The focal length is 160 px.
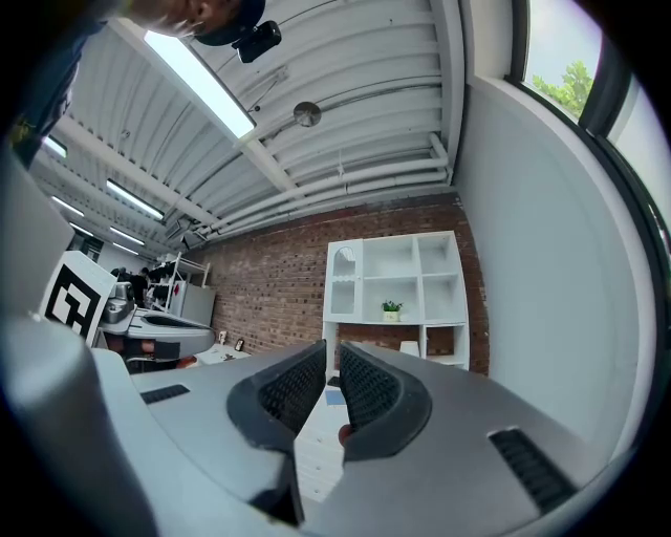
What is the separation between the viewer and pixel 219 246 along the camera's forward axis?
8.939 feet

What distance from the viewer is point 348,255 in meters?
1.255

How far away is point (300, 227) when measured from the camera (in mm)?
2013

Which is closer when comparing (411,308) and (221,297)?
(411,308)

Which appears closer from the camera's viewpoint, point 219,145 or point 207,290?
point 219,145

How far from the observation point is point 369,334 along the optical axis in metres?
1.286

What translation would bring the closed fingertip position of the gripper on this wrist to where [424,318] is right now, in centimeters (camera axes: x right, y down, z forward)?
(58.2, 28.9, 81.0)

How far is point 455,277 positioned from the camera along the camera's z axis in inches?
37.83

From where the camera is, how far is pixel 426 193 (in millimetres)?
1506

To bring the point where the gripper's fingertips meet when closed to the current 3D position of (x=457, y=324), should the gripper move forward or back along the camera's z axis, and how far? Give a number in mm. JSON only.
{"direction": "forward", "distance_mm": 720}

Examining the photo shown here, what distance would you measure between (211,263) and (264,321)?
1992 mm

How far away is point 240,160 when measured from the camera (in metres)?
1.568

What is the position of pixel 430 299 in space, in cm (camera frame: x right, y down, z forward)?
(76.5, 27.4, 114.5)

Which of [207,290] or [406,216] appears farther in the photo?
[207,290]

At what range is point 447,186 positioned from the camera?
128.7 cm

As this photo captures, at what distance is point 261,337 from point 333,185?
186.1 cm

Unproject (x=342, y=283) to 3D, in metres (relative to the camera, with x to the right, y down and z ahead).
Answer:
(0.054, 0.140, 1.197)

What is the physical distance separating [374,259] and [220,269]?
2.608 meters

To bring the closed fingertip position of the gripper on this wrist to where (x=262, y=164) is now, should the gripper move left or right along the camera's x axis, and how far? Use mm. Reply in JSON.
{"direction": "left", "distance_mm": 758}

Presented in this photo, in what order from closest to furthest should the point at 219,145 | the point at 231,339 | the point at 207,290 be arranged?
the point at 219,145, the point at 231,339, the point at 207,290

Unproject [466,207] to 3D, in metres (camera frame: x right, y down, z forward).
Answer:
(1.290, -0.575, 1.245)

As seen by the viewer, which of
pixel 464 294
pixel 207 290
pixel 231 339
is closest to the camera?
pixel 464 294

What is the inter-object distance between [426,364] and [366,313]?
118.6cm

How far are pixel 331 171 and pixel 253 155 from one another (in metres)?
0.903

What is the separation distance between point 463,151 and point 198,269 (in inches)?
163.30

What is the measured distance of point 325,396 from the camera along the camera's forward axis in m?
0.834

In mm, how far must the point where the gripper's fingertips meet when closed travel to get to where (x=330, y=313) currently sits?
1081
